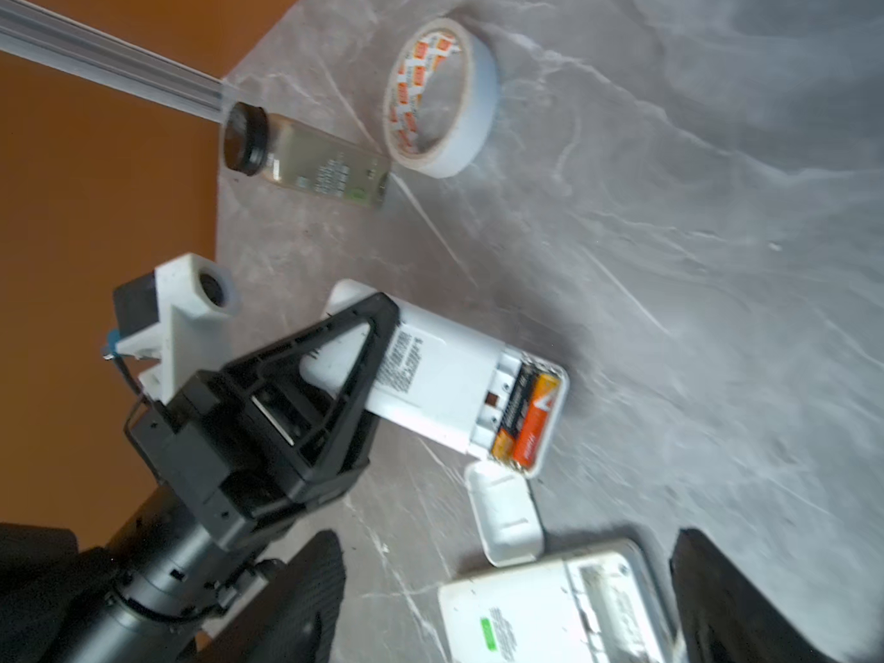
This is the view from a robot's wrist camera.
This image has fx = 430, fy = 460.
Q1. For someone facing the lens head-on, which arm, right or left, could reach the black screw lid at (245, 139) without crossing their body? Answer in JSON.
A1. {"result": "right"}

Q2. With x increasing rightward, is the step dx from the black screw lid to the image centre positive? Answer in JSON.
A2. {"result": "yes"}

